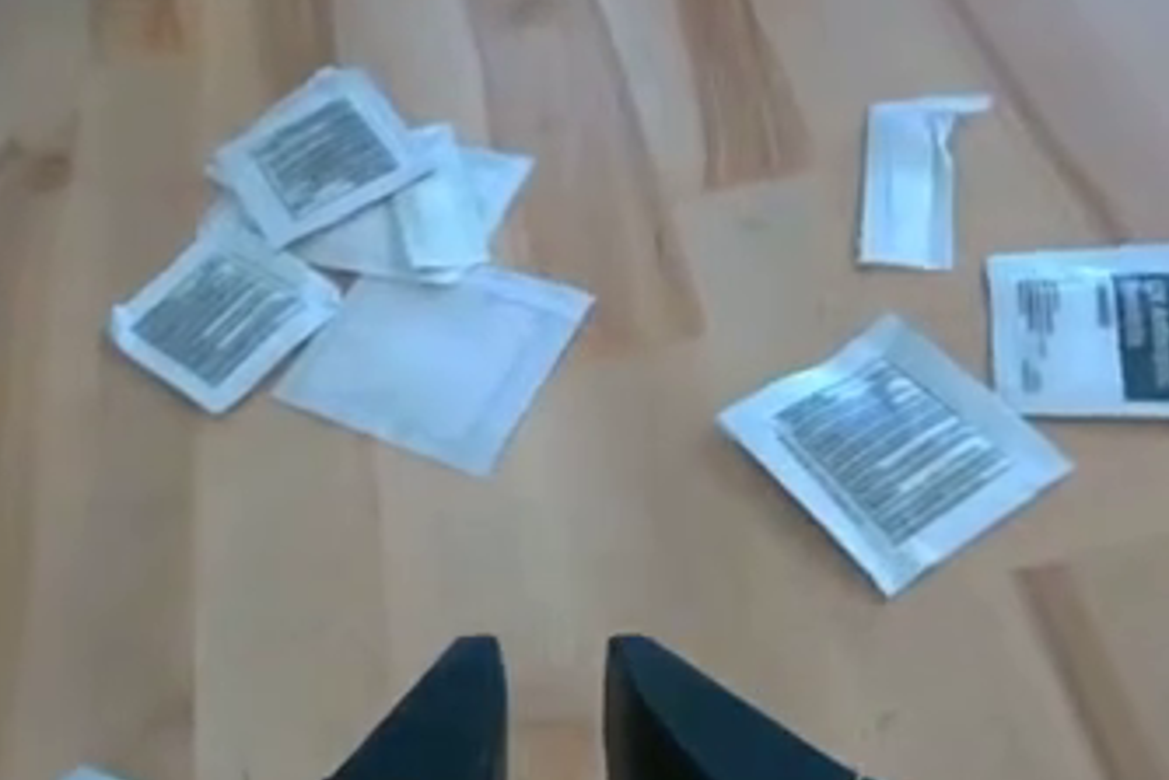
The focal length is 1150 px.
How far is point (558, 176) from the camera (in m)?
0.322
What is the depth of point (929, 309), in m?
0.274
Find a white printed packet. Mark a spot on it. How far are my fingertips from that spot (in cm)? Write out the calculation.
Where the fingertips would meet: pixel (582, 697), depth ~ 10.9 cm
White printed packet: pixel (890, 442), depth ~ 25.4 cm
Forward = object depth - fingertip depth = 25.4 - 10.9 = 14.5 cm
Right of the fingertips ~ 8.3 cm
Down from the fingertips ~ -3.2 cm
Total distance = sqrt(forward**2 + right**2 + down**2) = sqrt(14.5**2 + 8.3**2 + (-3.2)**2) = 17.0 cm
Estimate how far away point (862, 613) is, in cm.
23.5
